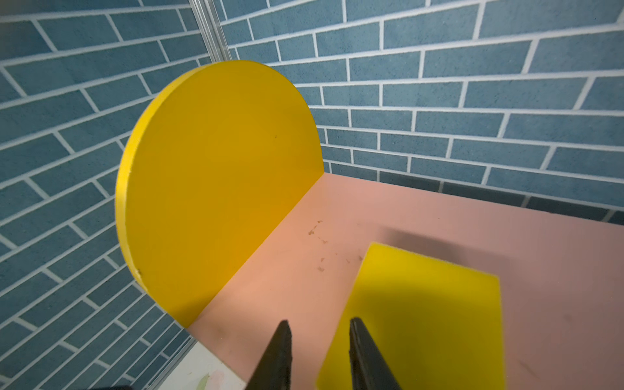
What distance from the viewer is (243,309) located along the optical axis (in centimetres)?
15.7

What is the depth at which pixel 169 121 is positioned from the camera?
0.12 metres

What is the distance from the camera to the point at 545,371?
0.11 metres

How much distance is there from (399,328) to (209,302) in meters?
0.14

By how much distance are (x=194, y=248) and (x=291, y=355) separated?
0.10 meters

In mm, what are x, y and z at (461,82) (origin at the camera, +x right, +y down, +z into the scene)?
(212, -169, 323)

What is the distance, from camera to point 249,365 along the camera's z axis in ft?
0.42

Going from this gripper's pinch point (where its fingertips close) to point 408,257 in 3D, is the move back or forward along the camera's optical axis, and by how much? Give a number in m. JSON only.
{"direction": "forward", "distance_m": 0.040}

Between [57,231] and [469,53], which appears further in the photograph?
[57,231]

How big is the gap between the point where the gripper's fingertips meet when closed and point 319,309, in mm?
57

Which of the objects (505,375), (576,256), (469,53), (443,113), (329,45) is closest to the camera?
(505,375)

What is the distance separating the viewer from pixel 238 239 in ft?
0.58

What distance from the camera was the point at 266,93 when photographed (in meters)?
0.17

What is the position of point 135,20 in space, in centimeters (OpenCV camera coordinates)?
(-32.6, -30.8, 39.3)

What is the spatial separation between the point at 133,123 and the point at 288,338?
0.51m

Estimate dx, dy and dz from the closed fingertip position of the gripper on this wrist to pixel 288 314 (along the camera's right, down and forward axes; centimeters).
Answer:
(-1.8, 2.0, 5.5)

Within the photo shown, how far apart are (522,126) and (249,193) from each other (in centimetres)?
38.6

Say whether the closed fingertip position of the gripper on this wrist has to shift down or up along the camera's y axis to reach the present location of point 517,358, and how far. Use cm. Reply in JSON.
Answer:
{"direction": "down", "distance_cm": 2.4}

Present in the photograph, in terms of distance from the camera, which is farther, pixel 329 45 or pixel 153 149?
pixel 329 45

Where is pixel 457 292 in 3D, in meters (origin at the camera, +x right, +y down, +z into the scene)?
(0.073, 0.043, 0.115)

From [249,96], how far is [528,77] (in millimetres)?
356

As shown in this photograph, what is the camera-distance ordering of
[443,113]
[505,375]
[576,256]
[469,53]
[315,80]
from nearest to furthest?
[505,375]
[576,256]
[469,53]
[443,113]
[315,80]

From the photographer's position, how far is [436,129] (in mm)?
376

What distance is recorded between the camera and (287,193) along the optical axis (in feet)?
0.73

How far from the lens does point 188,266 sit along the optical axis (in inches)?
5.76

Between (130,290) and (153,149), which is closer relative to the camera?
(153,149)

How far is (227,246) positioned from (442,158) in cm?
39.0
